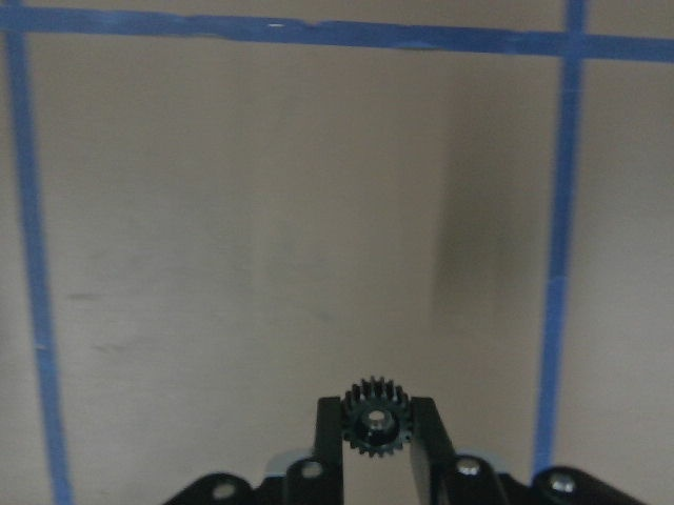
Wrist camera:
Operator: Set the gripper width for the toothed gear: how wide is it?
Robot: 0.8 inches.
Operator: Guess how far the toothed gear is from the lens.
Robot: 5.6 inches.
